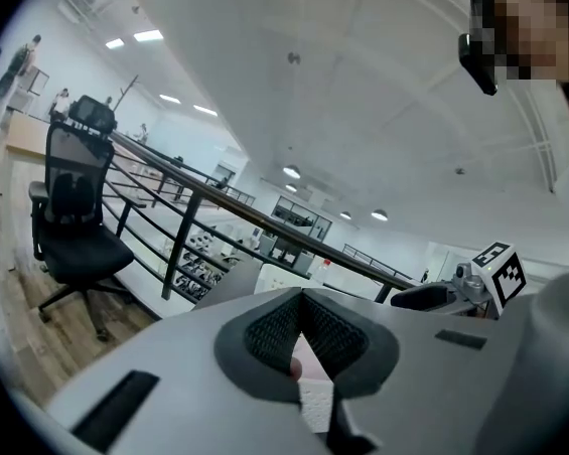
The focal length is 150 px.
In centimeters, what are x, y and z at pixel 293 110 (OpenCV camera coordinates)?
(17.1, -290.2, 315.5)

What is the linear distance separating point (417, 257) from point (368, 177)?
120.49 inches

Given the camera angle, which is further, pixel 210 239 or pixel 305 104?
pixel 210 239

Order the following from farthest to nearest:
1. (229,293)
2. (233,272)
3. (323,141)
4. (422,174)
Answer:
(323,141)
(422,174)
(233,272)
(229,293)

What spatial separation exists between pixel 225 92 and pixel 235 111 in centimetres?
57.8

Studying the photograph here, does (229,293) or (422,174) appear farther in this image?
(422,174)

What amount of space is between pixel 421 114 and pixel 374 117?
37.04 inches

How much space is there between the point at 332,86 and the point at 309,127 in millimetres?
1468

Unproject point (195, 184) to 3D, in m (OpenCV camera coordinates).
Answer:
(-0.542, -0.250, 0.847)

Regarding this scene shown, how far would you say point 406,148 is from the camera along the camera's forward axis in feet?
8.220

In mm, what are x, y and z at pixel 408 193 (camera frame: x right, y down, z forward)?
(3798, -986, 3754)

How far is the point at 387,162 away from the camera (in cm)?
324.3

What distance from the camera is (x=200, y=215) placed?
3592 millimetres

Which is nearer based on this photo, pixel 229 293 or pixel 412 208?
pixel 229 293

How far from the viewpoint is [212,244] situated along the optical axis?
578.5 centimetres

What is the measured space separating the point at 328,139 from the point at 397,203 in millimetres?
3394

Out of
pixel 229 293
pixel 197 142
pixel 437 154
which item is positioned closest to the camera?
pixel 229 293

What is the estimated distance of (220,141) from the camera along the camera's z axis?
492.6 cm

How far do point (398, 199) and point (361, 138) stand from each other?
2748 millimetres

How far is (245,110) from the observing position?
2.696 metres

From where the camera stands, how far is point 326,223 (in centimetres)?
733.5

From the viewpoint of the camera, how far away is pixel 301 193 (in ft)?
22.859

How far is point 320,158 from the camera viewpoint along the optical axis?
4678 millimetres
